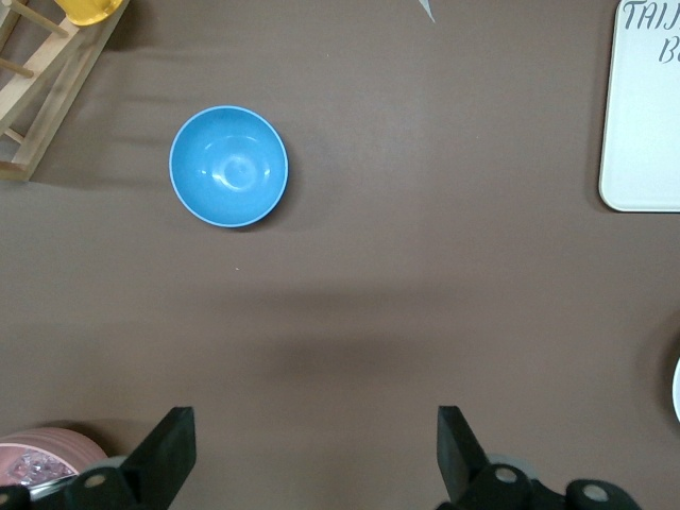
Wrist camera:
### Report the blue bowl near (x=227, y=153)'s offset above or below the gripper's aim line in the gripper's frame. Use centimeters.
up 16.1cm

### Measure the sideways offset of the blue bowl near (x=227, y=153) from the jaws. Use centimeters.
left 13.0cm

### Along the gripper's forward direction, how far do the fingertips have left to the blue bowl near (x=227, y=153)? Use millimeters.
348mm

